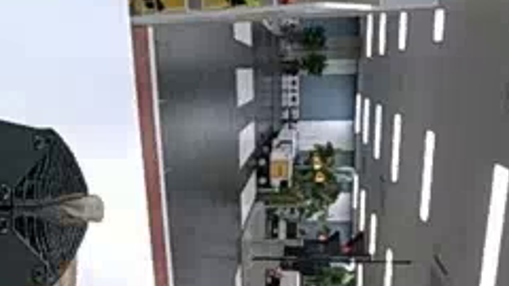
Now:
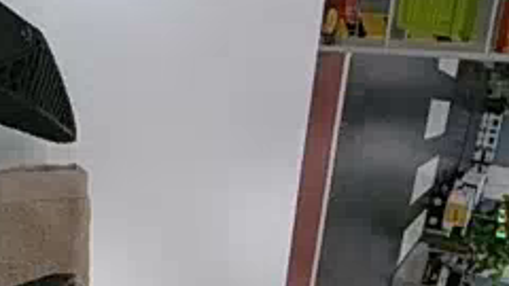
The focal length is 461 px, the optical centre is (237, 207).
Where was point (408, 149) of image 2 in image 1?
[226, 117]
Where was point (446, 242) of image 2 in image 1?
[277, 197]
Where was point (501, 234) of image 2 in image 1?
[319, 178]
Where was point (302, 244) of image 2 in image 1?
[150, 227]
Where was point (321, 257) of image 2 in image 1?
[171, 235]
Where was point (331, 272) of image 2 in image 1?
[184, 247]
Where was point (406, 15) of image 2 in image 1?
out of view
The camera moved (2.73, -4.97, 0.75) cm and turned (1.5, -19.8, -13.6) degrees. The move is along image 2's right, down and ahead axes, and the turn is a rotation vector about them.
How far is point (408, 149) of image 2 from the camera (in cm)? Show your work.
Match in image 1: (226, 117)
Lens distortion: small
With the camera's turn undone = (226, 117) rotated by (-1.5, 19.8, 13.6) degrees = (411, 144)
Parallax in y = 144 - 149 = -5 px, too small to triangulate
Estimated depth ≈ 549.5 cm
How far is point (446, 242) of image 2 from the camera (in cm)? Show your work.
Match in image 1: (277, 197)
Lens distortion: small
With the camera's turn undone = (277, 197) rotated by (-1.5, 19.8, 13.6) degrees = (448, 240)
Parallax in x = 448 - 446 = 2 px, too small to triangulate
Estimated depth ≈ 826.2 cm
